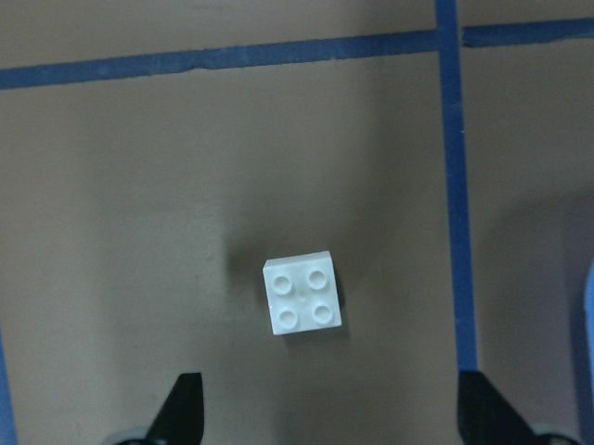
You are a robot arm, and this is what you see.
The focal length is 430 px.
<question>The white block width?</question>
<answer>30 mm</answer>
